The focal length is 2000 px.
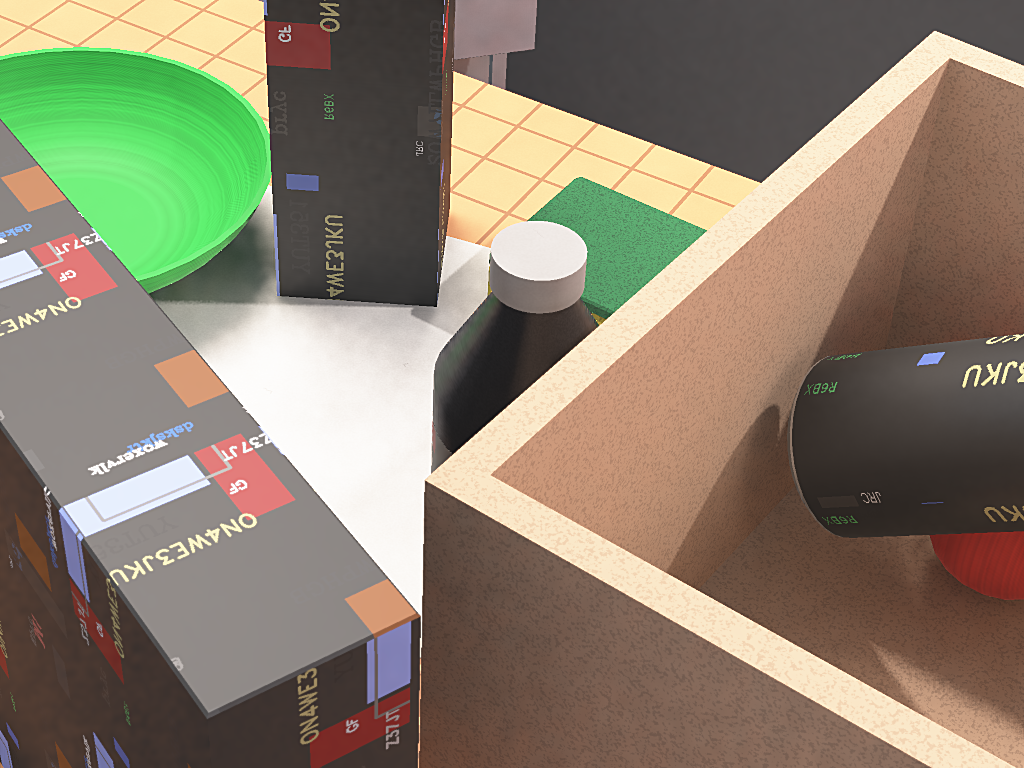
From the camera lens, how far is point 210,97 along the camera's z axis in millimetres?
921

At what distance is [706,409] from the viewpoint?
67.1cm

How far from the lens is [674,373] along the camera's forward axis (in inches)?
24.90

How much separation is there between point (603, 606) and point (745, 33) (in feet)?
5.67

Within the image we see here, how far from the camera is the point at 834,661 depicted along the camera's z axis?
725 mm

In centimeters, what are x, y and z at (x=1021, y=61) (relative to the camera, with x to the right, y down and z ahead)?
(55.1, -34.9, 216.6)

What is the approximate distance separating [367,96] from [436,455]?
0.632 ft

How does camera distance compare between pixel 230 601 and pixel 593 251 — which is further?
pixel 593 251

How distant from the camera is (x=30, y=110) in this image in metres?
0.93

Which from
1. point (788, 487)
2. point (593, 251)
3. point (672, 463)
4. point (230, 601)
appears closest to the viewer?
point (230, 601)

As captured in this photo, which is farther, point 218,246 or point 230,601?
point 218,246

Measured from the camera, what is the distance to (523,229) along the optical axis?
629 millimetres

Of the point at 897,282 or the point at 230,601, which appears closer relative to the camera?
the point at 230,601

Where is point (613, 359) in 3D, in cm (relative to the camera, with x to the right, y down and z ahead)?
(3.0, -0.7, 59.0)

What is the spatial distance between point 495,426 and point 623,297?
270 mm

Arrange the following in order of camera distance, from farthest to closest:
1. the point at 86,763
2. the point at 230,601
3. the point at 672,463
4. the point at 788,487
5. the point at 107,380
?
the point at 788,487, the point at 672,463, the point at 86,763, the point at 107,380, the point at 230,601

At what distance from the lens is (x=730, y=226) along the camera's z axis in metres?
0.64

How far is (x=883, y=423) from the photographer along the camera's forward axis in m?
0.67

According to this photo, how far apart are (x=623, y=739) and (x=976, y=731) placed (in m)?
0.20

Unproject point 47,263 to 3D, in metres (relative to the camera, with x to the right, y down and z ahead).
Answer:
(-0.128, -0.033, 0.551)

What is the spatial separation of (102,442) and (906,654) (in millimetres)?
347

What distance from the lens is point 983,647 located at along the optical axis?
2.406ft

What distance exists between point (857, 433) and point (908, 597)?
10.0 cm
